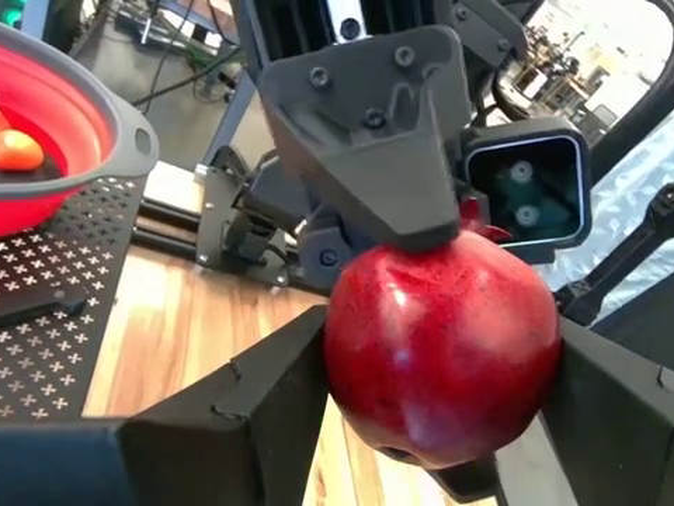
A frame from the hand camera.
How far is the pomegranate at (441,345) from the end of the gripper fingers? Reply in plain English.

The gap is 1.2 inches.

